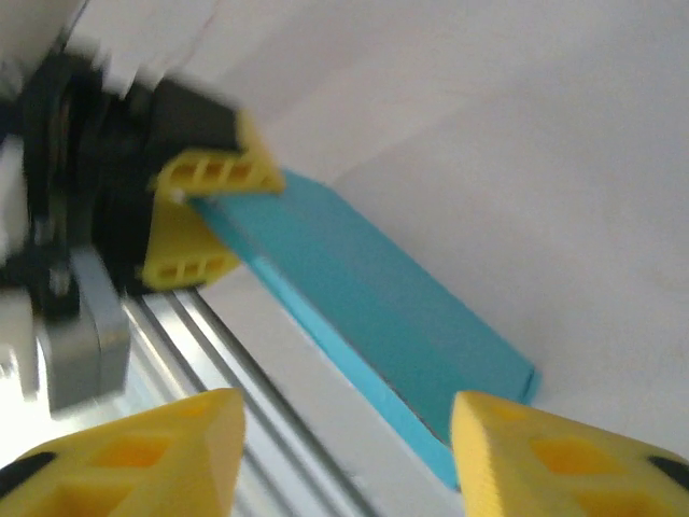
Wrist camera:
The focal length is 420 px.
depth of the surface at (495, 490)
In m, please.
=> From where the picture was taken, the surface at (495, 490) is about 0.069 metres away.
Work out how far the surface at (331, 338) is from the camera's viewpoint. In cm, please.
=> The z-distance from the camera to the surface at (331, 338) is 15.7 centimetres.
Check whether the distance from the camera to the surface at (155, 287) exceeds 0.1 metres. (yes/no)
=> Yes
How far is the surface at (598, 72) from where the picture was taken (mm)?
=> Seen from the camera, the surface at (598, 72) lies at a depth of 260 millimetres.
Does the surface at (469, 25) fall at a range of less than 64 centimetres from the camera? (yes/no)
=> Yes
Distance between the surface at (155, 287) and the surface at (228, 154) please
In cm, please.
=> The vector from the surface at (155, 287) to the surface at (228, 154) has a length of 7.5 centimetres.
